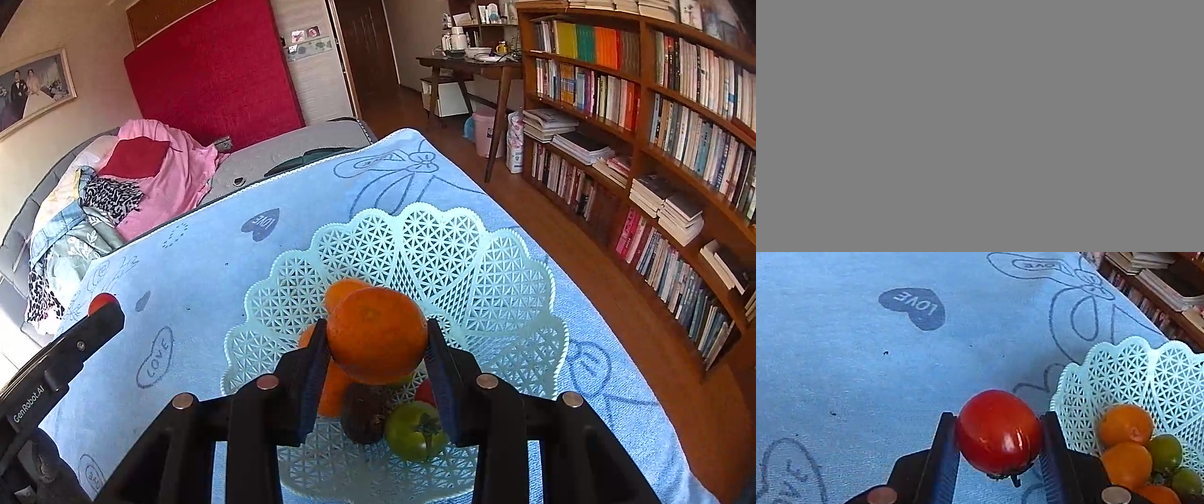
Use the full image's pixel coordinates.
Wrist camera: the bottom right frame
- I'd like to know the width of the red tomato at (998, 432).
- Approximately 2.7 cm
